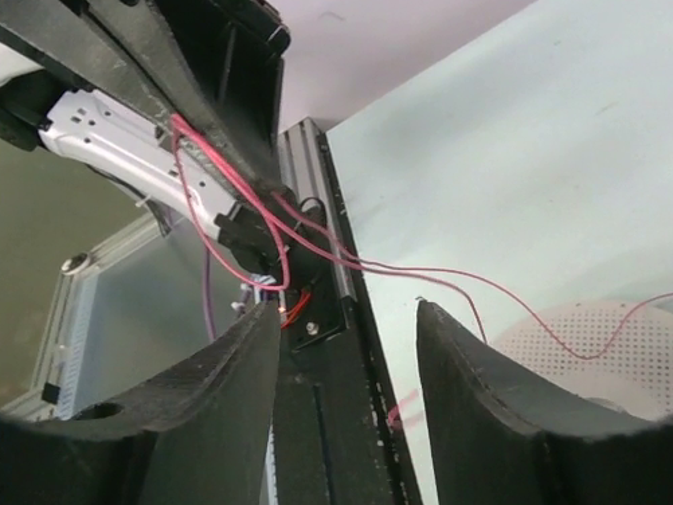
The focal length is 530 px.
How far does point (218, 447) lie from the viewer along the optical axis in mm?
85

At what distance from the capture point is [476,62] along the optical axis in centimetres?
70.1

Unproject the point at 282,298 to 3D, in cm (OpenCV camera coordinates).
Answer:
(-6.6, 5.7, 65.2)

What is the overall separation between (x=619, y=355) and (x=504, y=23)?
0.538m

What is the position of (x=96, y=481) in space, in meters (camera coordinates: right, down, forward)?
(-0.023, 0.022, 0.050)

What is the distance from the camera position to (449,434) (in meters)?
0.102

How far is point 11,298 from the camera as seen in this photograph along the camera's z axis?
147.5cm

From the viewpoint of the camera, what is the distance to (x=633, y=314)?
358mm

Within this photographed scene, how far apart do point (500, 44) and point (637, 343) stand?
486 mm

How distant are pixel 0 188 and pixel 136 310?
674 millimetres

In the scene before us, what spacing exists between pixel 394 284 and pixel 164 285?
40.8 cm

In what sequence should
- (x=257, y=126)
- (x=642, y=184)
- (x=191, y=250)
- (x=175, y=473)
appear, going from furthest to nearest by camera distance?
1. (x=191, y=250)
2. (x=642, y=184)
3. (x=257, y=126)
4. (x=175, y=473)

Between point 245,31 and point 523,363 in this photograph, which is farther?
point 523,363

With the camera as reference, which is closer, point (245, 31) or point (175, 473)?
point (175, 473)

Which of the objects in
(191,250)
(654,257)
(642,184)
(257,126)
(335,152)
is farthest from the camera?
(191,250)

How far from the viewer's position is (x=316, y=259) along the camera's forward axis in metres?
0.625

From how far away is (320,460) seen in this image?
50.3cm

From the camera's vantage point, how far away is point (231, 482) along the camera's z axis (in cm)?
9.3

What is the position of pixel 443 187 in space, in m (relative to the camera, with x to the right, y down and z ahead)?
(0.126, -0.076, 0.612)

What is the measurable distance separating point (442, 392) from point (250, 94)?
0.147 m

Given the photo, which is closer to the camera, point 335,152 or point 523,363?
point 523,363

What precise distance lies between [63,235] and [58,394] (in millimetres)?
588

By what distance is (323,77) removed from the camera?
0.806 metres
